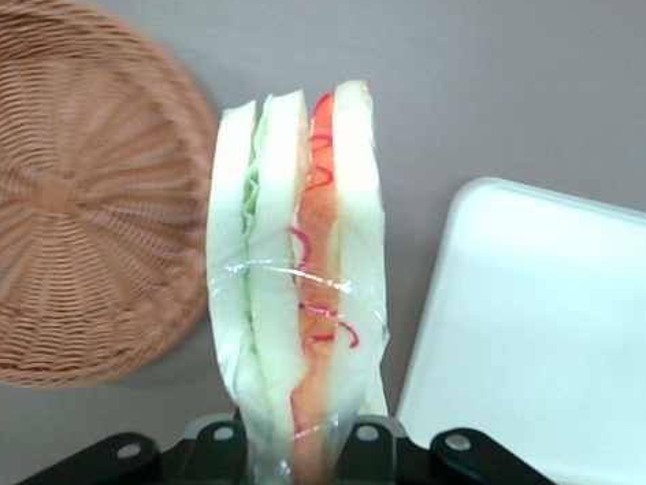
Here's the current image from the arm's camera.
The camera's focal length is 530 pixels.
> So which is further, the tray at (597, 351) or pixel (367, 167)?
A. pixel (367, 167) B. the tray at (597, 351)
B
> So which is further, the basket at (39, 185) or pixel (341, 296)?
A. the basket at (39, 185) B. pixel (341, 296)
A
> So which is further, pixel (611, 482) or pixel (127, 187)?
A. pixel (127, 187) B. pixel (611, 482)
B
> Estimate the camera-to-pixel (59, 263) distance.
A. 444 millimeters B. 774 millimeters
A
